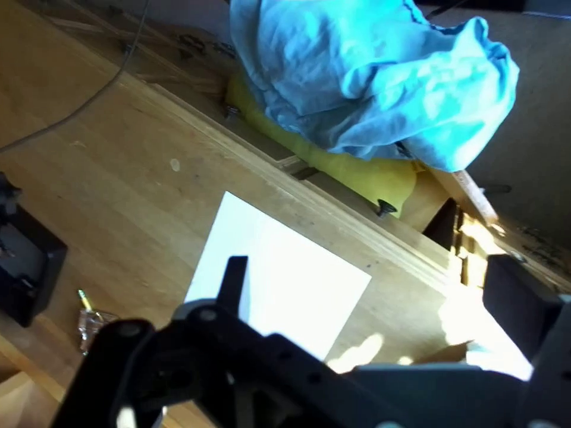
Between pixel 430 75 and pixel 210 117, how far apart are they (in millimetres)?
321

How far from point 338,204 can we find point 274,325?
0.20 m

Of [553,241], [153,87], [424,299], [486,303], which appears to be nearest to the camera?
[486,303]

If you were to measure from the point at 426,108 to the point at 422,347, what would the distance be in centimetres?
29.6

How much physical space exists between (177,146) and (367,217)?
273mm

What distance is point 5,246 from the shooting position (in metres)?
0.75

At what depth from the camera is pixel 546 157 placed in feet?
3.64

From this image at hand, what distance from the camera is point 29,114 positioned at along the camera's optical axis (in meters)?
0.69

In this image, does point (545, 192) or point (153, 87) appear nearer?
point (153, 87)

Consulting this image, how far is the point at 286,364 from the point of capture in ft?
0.29

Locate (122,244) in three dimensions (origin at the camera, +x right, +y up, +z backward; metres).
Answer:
(-0.253, -0.048, -0.682)

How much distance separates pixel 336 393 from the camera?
0.258 ft

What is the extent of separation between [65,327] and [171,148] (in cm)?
41.7

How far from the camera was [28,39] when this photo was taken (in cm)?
65.5

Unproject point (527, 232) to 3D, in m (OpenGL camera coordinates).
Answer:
(0.574, -0.043, -1.031)

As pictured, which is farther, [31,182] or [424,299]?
[31,182]

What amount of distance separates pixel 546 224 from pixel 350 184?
0.70 metres

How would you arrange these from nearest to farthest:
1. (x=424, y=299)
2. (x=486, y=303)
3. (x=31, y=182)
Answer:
(x=486, y=303), (x=424, y=299), (x=31, y=182)

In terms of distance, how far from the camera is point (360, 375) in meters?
0.09

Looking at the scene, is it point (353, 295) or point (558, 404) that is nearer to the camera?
point (558, 404)

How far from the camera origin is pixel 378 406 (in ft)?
0.24

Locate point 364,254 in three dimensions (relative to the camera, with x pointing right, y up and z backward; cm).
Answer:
(9.7, -5.0, -53.1)

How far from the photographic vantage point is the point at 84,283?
0.73 meters
